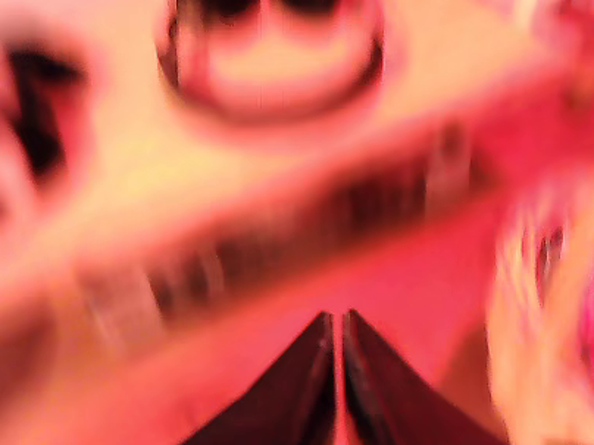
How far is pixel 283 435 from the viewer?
8.7cm

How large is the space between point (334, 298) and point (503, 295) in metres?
0.122

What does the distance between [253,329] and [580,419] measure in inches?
7.69

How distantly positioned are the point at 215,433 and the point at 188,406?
1.003ft

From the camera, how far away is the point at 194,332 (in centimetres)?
41.0

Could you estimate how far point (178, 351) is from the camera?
1.326 ft

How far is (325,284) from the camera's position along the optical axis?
1.351 ft

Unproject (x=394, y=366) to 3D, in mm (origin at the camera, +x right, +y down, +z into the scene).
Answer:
(16, 23, 106)

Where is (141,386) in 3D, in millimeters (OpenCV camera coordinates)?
(-89, 95, 393)

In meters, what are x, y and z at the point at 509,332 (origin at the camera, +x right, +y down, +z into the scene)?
(0.097, 0.050, 0.303)

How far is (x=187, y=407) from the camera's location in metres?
0.380

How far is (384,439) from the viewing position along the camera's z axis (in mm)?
87

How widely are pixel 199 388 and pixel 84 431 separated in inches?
2.58

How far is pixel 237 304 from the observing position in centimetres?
41.5

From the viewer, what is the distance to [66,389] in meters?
0.397

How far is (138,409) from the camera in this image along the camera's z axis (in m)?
0.385
